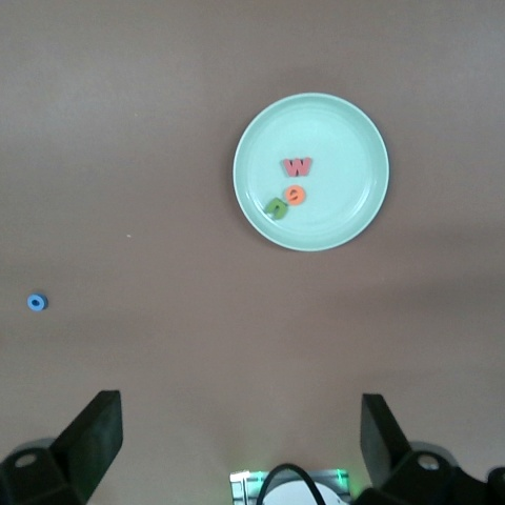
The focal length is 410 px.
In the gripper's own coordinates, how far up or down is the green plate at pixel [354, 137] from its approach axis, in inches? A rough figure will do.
7 up
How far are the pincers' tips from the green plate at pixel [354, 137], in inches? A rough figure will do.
17
